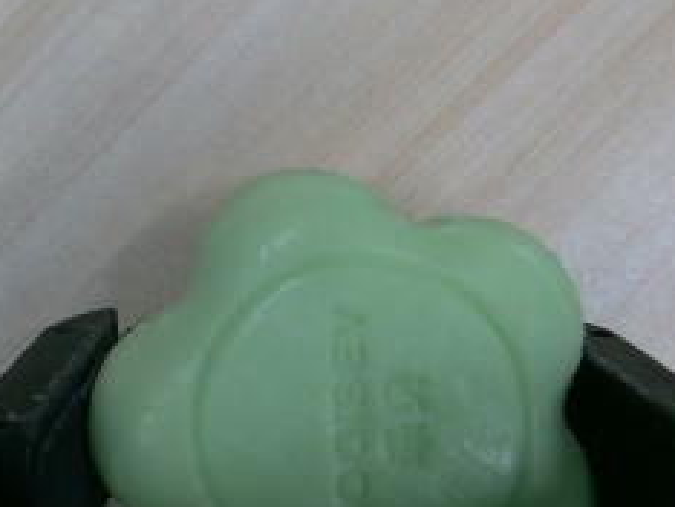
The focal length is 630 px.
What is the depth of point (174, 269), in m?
0.11
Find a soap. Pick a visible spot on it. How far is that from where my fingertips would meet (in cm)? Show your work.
Where the fingertips would meet: pixel (321, 355), depth ≈ 11.4 cm
Soap: pixel (330, 436), depth ≈ 7.1 cm
Ahead = object depth − fingertip depth = 7.1 − 11.4 = -4.3 cm
Right of the fingertips ≈ -0.3 cm
Down from the fingertips ≈ 0.6 cm
Distance = √(ahead² + right² + down²) = √((-4.3)² + (-0.3)² + 0.6²) = 4.4 cm
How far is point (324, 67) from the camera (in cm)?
10.8
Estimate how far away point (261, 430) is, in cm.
7.1
